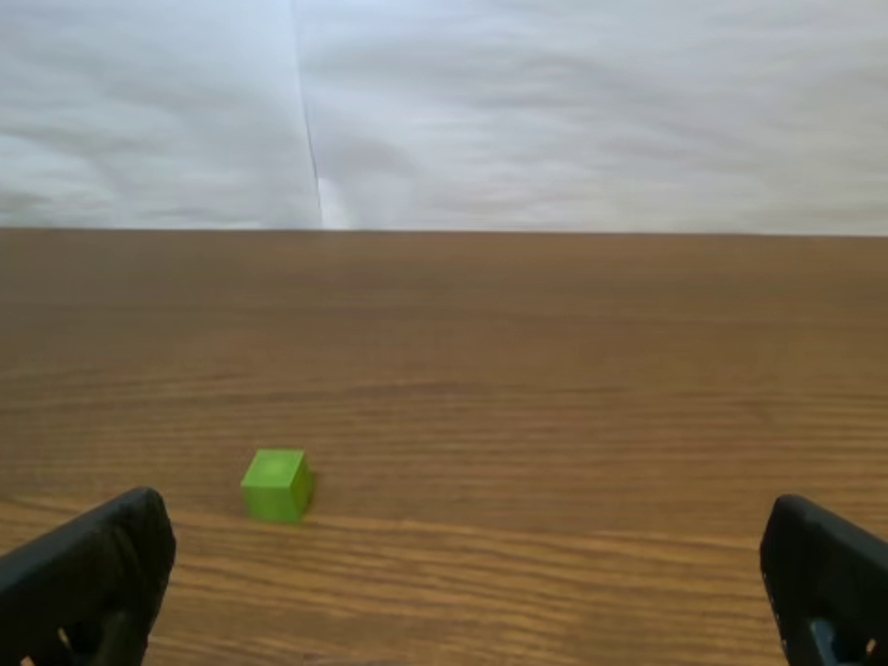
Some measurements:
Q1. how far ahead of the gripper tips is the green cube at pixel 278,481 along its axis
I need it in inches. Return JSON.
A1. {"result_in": 6.5}

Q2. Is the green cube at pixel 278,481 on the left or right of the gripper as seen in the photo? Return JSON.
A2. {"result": "left"}

